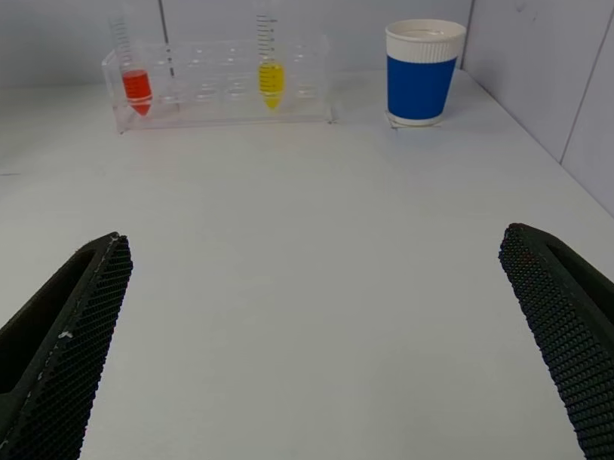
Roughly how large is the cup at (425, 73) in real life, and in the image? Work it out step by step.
Physical span: about 10.9 cm
Opposite edges: (425, 19), (425, 125)
Apparent span = 125 - 19 = 106 px
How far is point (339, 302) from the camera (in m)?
0.312
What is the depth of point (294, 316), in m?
0.304
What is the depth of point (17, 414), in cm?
7.4
